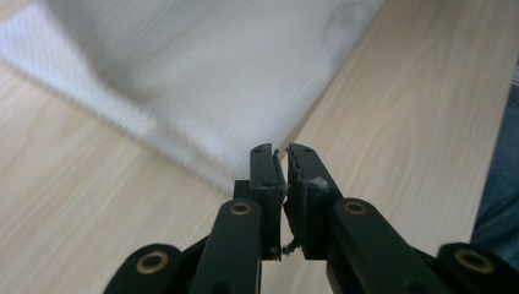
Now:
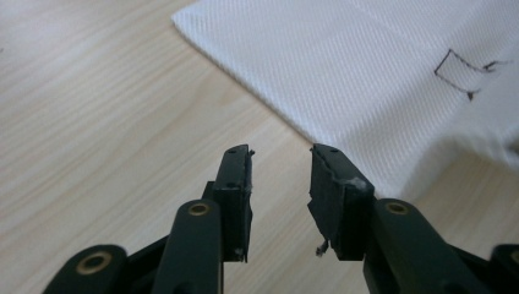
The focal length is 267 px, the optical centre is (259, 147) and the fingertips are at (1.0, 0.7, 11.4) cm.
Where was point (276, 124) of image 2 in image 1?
[128, 148]
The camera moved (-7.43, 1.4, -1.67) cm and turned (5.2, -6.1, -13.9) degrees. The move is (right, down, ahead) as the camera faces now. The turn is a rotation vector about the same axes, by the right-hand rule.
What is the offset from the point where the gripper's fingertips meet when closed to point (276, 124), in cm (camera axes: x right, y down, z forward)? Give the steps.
In image 1: (128, 148)
Lens distortion: small
With the camera's turn undone = (128, 148) rotated by (-5.2, 6.1, 13.9) degrees = (162, 145)
Parallax in x = 162 − 276 = -114 px
Pixels from centre = 162 − 259 = -97 px
Depth = (focal length × move right − pixels from centre × move ahead) ÷ parallax = (267 × (-7.43) − (-97) × (-1.67)) ÷ (-114) = (-1983.81 − 161.99) ÷ (-114) = -2145.8 ÷ (-114) = 18.8 cm
Right of the camera = (x − centre x) × depth ÷ focal length = (276 − 259) × 18.8 ÷ 267 = 1.2 cm
Down from the camera = (y − centre y) × depth ÷ focal length = (124 − 147) × 18.8 ÷ 267 = -1.6 cm
Offset = (right, down, depth) − fingertips = (1.2, -1.6, 18.8) − (1.0, 0.7, 11.4) = (0.2, -2.3, 7.4) cm
Is that point where the fingertips would close? no
